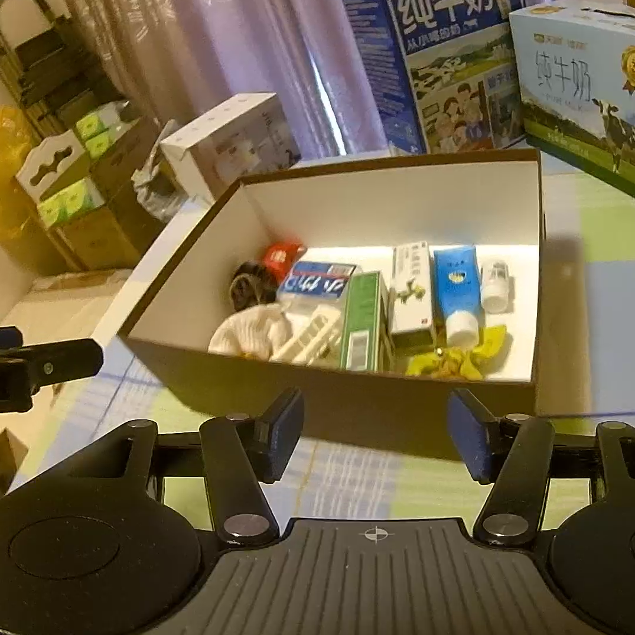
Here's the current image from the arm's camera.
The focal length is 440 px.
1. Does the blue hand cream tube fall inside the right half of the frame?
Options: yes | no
yes
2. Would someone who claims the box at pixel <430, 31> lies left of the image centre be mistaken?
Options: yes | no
yes
